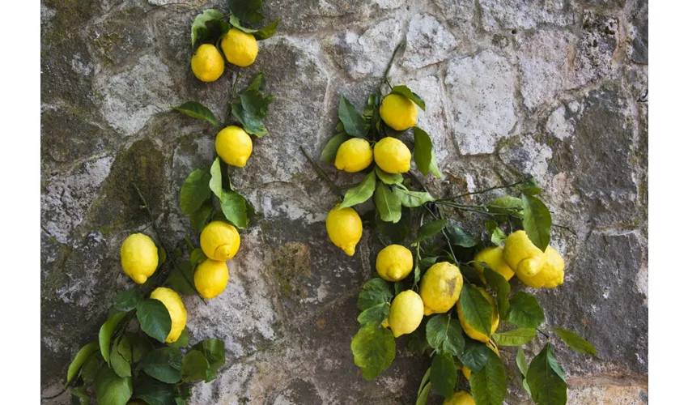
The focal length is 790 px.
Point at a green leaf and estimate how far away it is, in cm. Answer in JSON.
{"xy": [537, 221], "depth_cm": 124.2}
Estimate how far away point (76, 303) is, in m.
1.307
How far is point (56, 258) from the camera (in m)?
1.306
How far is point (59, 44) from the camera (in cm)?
130.5
